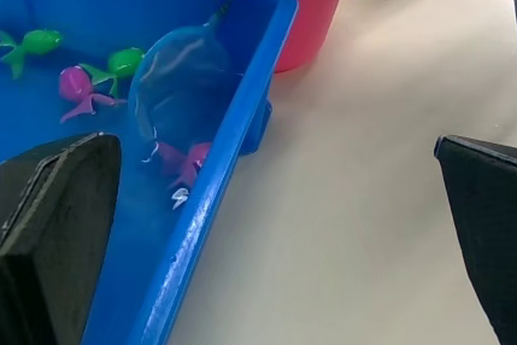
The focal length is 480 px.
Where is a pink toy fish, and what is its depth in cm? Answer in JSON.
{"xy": [75, 87], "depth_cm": 25.6}
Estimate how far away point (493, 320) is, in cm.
7.9
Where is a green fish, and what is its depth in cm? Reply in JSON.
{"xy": [37, 41], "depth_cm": 27.6}
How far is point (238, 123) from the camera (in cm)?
19.5
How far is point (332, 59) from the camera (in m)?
0.343
